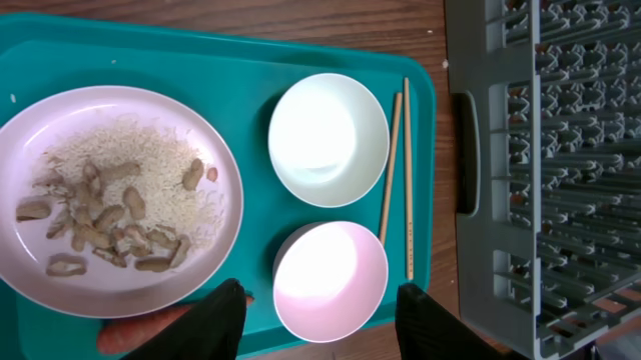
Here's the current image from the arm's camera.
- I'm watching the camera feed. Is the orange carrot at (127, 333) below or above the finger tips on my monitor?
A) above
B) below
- B)
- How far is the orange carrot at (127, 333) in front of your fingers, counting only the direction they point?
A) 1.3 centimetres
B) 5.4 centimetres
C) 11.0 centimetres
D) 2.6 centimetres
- C)
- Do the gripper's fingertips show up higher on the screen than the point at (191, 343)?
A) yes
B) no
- A)
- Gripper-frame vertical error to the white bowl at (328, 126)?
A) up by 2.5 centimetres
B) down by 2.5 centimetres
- B)
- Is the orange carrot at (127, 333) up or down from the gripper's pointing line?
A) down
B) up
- A)
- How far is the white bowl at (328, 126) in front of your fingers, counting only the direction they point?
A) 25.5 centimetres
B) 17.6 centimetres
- A)
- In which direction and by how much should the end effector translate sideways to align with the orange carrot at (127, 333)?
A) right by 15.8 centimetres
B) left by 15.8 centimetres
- B)
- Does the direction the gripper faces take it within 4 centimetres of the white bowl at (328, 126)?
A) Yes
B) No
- A)
